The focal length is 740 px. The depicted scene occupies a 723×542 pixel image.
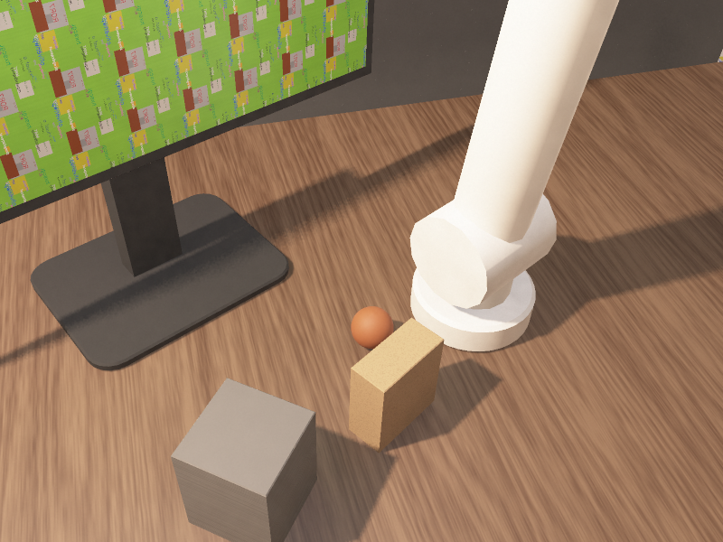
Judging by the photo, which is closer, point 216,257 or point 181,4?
point 181,4

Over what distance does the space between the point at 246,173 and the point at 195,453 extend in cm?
45.4

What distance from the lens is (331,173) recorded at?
0.889 m

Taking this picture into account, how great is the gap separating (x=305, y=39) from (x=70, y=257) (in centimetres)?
32.6

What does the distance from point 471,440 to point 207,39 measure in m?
0.409

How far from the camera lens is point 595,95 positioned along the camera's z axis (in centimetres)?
104.1

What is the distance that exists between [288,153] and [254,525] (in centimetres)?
51.6

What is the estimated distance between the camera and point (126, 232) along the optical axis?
2.295 feet

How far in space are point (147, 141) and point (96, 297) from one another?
17.2 cm

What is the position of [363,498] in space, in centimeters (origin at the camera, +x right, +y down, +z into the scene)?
(0.2, 18.0, 58.4)

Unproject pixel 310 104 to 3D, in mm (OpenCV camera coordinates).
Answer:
(-74, -241, 1066)

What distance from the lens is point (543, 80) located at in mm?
505

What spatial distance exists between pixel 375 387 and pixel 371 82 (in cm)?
62.8

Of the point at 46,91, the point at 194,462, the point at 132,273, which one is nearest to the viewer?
the point at 194,462

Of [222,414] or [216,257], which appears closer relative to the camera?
[222,414]

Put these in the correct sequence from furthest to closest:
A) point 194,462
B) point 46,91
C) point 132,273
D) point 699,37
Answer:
point 699,37 → point 132,273 → point 46,91 → point 194,462

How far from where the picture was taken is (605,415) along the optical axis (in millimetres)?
648

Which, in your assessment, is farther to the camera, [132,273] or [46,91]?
[132,273]

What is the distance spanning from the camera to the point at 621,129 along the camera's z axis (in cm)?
97.9

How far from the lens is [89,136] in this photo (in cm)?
60.5

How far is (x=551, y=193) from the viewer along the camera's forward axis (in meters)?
0.874

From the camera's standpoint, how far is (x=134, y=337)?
0.682 meters

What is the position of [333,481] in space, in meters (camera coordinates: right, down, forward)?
(-0.022, 0.169, 0.594)
